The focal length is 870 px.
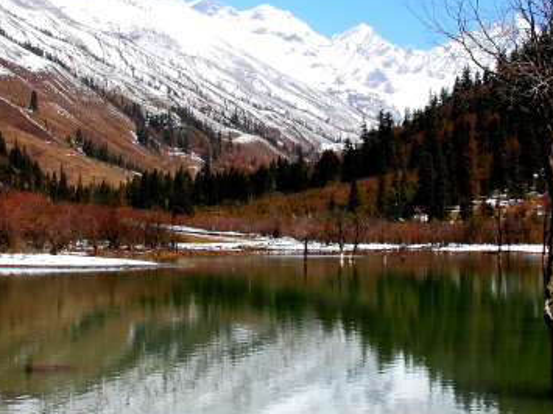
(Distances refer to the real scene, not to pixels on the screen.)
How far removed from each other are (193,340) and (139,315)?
957cm

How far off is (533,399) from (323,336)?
521 inches

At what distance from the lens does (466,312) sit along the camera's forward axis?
38.8 meters

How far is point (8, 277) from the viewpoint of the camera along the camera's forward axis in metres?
66.2

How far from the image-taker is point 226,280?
65292mm

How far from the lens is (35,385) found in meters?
21.8

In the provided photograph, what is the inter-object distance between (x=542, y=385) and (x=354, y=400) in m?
4.56

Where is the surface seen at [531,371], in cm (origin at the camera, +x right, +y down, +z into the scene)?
(667, 428, 2209)

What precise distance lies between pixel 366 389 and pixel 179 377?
5.09 meters

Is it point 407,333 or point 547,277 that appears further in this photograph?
point 407,333

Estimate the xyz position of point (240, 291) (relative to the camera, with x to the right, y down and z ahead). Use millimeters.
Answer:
(-2037, 5206, 54026)

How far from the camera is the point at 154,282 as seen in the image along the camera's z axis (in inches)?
2504

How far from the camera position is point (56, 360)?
26056 mm

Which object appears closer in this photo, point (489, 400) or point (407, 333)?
point (489, 400)

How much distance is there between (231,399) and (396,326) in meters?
15.5

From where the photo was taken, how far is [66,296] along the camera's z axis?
49.8 m

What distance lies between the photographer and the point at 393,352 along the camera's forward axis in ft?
88.5

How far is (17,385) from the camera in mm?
21827

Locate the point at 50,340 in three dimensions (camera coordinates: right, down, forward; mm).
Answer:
(-7590, 4541, 30829)

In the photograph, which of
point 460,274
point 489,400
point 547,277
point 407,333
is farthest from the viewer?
point 460,274

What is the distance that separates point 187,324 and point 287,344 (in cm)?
773

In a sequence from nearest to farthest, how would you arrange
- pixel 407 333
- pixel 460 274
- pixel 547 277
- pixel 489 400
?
pixel 489 400 → pixel 547 277 → pixel 407 333 → pixel 460 274
